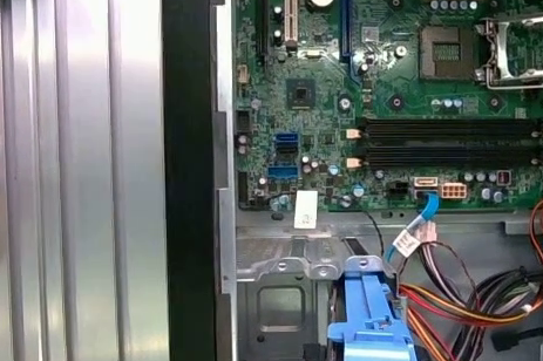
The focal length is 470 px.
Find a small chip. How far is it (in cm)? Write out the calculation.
Location: (300, 88)
Opposite edges: (300, 79), (300, 109)
Apparent size = 109 - 79 = 30 px
True size ≈ 2.3 cm
Distance = focal length * true size / apparent size = 470 * 2.3 / 30 = 36.0 cm
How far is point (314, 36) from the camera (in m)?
0.34
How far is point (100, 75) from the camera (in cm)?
35.4
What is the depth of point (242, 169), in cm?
34.3
